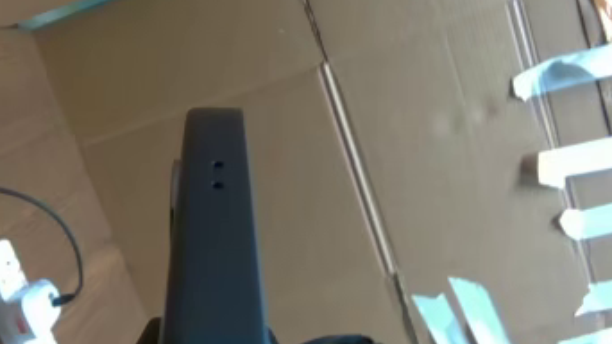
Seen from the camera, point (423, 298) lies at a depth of 104.5 centimeters.
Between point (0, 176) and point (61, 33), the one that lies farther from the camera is point (61, 33).
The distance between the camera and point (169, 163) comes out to 96.9 centimeters.
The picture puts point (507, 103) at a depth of 96.3 centimeters.
